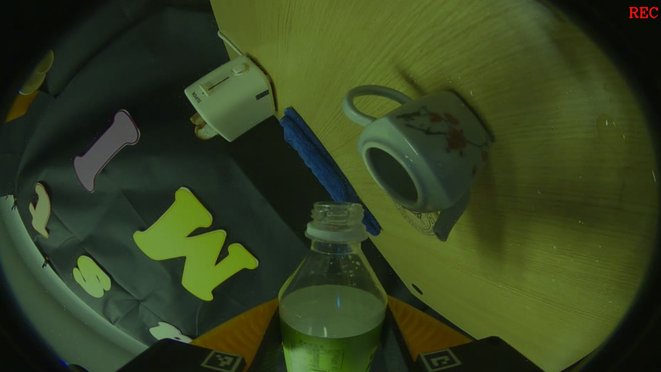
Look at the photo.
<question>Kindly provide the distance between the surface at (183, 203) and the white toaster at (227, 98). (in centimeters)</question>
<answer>36 centimetres.</answer>
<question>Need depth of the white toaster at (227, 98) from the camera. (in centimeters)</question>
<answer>34 centimetres.</answer>
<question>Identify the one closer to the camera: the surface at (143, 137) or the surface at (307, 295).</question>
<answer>The surface at (307, 295).</answer>
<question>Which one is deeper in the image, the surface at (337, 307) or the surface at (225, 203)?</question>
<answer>The surface at (225, 203).</answer>
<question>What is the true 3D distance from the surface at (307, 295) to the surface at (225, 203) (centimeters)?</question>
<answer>53 centimetres.</answer>
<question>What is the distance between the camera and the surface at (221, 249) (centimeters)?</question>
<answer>55 centimetres.</answer>
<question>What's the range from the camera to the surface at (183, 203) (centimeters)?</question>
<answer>52 centimetres.</answer>
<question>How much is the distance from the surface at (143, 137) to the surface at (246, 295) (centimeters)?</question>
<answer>63 centimetres.</answer>
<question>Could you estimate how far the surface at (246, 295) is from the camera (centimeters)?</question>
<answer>59 centimetres.</answer>
